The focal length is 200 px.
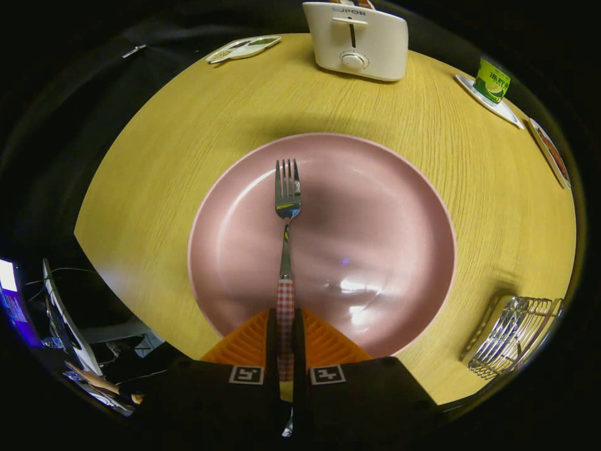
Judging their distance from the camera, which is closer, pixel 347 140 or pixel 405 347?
pixel 405 347

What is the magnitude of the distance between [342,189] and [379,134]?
8.6 centimetres

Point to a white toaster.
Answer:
[356, 41]

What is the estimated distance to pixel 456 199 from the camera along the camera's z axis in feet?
0.49

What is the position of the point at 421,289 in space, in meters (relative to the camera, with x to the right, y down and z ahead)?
(0.095, 0.055, 0.133)

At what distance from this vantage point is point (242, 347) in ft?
0.28

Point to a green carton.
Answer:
(491,82)

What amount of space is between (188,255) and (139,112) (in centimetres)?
43.3

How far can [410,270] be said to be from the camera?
0.459 feet

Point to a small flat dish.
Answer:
[244,48]

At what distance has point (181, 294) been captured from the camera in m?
0.16

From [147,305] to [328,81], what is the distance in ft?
1.28

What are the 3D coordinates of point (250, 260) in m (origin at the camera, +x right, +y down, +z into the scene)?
(-0.040, 0.032, 0.158)

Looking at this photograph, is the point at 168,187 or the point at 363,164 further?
the point at 168,187

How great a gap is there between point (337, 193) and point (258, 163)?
0.231 feet

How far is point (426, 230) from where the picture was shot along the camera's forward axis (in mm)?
142

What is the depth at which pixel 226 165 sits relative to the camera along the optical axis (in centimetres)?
18.9

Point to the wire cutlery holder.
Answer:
(514,337)

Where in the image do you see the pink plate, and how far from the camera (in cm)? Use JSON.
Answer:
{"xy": [383, 207], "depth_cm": 15.5}

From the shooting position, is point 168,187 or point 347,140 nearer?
point 347,140

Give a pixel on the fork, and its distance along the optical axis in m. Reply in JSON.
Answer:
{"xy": [287, 213], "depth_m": 0.161}

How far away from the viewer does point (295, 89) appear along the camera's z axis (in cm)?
20.9

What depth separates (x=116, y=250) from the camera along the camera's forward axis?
0.615ft
